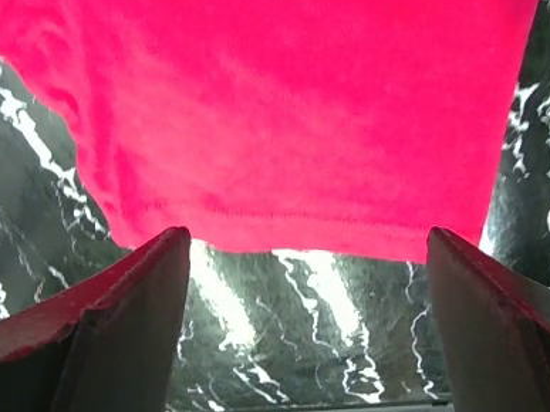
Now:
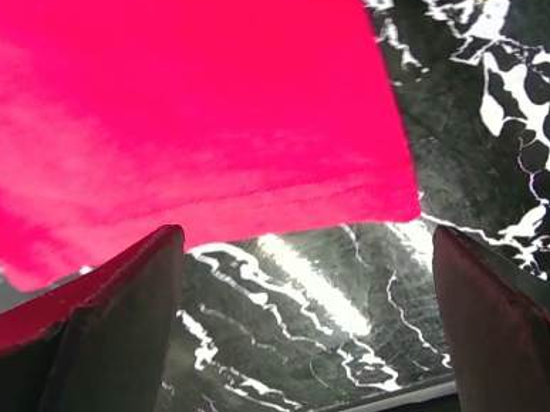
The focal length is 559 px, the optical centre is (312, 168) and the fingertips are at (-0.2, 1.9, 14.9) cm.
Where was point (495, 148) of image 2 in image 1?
[546, 239]
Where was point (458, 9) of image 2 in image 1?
out of view
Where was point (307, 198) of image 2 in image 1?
[394, 235]
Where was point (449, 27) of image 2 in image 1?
out of view
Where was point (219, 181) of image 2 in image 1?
[333, 205]
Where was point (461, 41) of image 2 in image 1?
out of view
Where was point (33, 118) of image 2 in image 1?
[215, 118]
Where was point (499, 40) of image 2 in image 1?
out of view
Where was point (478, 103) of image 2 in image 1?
out of view
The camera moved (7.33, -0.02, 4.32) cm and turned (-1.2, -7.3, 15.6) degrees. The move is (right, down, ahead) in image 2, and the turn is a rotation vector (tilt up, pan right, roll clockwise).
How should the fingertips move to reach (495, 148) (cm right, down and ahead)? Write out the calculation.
Match in image 1: (546, 239)
Lens distortion: small
Without the rotation = (546, 239) rotated by (1.2, 7.3, -15.6) degrees = (644, 152)
Disparity in x = 644 - 495 = 149 px
Pixels from centre = 644 - 312 = 332 px
Depth = (focal length * move right - pixels from centre * move ahead) / disparity = (559 * 7.33 - 332 * 4.32) / 149 = (4097.47 - 1434.24) / 149 = 2663.23 / 149 = 17.9 cm
Right of the camera = (x - centre x) * depth / focal length = (495 - 312) * 17.9 / 559 = 5.9 cm
Down from the camera = (y - centre y) * depth / focal length = (148 - 168) * 17.9 / 559 = -0.6 cm
Offset = (right, down, depth) - fingertips = (5.9, -0.6, 17.9) - (-0.2, 1.9, 14.9) = (6.1, -2.5, 3.0) cm
Between the fingers? no
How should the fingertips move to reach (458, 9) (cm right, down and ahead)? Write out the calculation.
Match in image 1: out of view, so can't triangulate
Estimated depth ~ 14.7 cm
Right of the camera = (x - centre x) * depth / focal length = (458 - 312) * 14.7 / 559 = 3.8 cm
Down from the camera = (y - centre y) * depth / focal length = (9 - 168) * 14.7 / 559 = -4.2 cm
Offset = (right, down, depth) - fingertips = (3.8, -4.2, 14.7) - (-0.2, 1.9, 14.9) = (4.0, -6.1, -0.2) cm
Between the fingers? no
